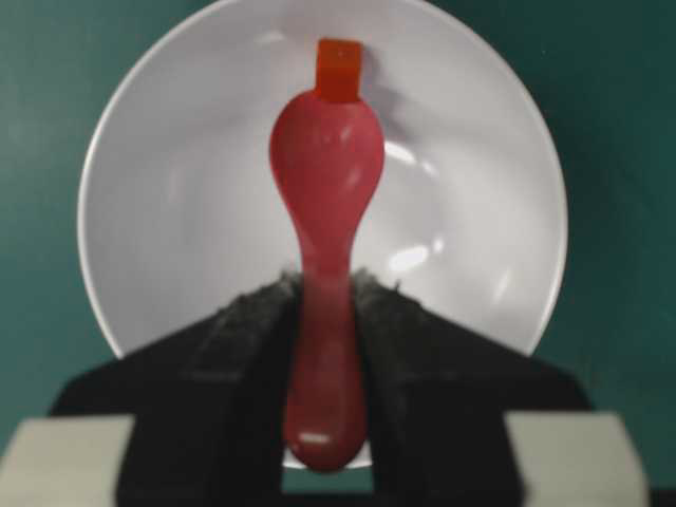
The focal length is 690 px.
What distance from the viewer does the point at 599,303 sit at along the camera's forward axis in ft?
0.943

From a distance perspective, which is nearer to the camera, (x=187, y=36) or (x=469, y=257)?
(x=187, y=36)

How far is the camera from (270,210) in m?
0.276

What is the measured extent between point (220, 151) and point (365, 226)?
64 mm

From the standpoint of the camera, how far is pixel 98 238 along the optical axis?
0.733 ft

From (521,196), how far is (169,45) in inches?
5.11

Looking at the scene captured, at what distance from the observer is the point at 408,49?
0.241m

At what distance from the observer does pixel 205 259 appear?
10.37 inches

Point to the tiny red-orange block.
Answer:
(338,71)

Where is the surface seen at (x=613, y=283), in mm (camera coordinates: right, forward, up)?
(117, 287, -9)

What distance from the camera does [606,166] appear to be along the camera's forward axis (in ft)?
0.939

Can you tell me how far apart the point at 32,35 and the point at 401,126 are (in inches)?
6.39

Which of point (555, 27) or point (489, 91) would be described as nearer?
point (489, 91)

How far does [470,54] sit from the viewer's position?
0.224 m

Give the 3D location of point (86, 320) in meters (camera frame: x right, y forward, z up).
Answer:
(-0.106, 0.293, -0.025)

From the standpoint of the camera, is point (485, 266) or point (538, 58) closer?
point (485, 266)

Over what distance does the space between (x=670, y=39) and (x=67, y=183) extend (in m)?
0.260

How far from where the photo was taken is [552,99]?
0.938ft
